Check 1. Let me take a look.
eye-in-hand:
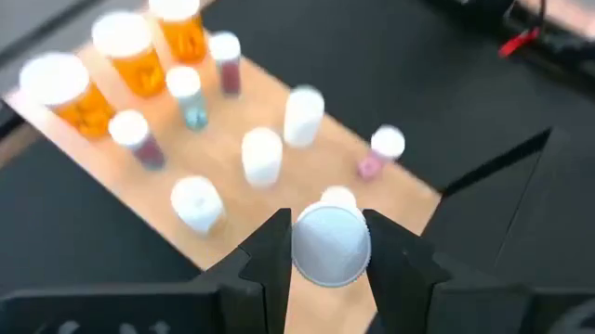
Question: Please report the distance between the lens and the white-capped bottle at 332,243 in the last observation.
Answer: 9.2 cm

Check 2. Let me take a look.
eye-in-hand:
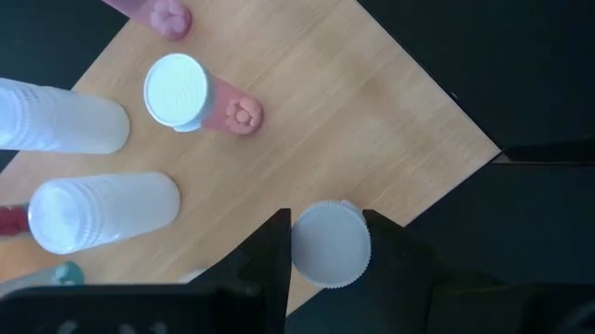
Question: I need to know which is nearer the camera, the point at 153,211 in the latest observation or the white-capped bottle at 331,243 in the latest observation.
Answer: the white-capped bottle at 331,243 in the latest observation

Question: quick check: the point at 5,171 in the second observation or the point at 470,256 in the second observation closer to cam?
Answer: the point at 470,256 in the second observation

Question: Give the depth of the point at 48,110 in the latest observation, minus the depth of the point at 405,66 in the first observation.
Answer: -29.5 cm

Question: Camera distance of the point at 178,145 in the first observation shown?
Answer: 29.8 cm

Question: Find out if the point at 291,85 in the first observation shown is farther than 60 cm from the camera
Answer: no

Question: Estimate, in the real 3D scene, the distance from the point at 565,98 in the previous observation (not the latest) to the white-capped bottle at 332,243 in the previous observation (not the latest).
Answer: 55.2 cm

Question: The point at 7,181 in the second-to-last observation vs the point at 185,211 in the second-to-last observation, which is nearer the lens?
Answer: the point at 185,211 in the second-to-last observation

